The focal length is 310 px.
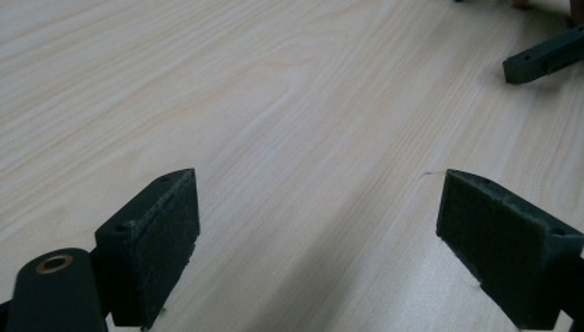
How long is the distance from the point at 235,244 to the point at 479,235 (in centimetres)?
9.2

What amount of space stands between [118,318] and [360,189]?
114 mm

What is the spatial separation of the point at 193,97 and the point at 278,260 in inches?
3.94

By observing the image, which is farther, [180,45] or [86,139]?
[180,45]

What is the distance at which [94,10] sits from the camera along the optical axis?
19.5 cm

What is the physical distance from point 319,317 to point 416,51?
18.3 centimetres

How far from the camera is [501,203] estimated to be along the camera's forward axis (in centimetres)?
7.2

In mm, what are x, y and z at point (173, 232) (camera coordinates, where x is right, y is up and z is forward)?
(-31, -17, 79)

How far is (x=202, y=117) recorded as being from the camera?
6.41 inches

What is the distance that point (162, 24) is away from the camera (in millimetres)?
196

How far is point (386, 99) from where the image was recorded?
0.185 m

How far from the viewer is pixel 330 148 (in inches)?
6.38

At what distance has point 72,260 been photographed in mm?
61

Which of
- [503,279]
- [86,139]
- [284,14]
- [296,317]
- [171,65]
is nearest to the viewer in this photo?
[503,279]

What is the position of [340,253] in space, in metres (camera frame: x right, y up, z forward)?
(0.021, -0.039, 0.135)

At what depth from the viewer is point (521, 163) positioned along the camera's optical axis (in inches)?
6.79

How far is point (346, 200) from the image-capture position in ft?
0.486

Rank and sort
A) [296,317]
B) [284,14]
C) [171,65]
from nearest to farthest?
[296,317]
[171,65]
[284,14]

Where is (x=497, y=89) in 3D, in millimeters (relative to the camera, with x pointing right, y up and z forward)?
(137, 51, 202)

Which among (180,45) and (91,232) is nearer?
(91,232)

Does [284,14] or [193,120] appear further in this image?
[284,14]

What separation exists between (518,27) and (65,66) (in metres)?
0.321

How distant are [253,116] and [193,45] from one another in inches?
2.61
